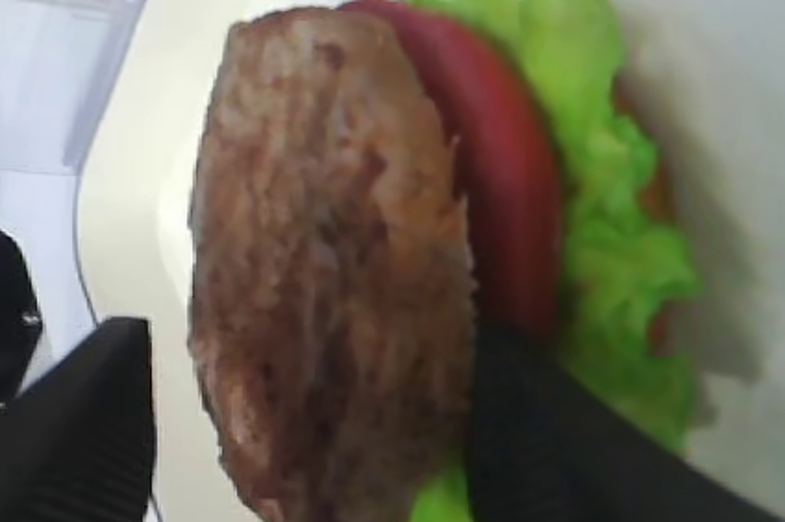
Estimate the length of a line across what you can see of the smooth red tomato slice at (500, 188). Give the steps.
True span ≈ 5.2 cm
Edges: (417, 8), (556, 307)
Apparent span = √((556 − 417)² + (307 − 8)²) = 330 px
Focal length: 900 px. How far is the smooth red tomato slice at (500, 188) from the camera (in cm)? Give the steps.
Distance from the camera = focal length × true span / apparent span = 900 × 5.2 / 330 = 14.2 cm
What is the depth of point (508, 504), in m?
0.104
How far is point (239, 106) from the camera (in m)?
0.153
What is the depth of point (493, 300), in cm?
13.2
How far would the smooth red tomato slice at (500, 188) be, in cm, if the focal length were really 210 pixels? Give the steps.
Distance from the camera = focal length × true span / apparent span = 210 × 5.2 / 330 = 3.3 cm
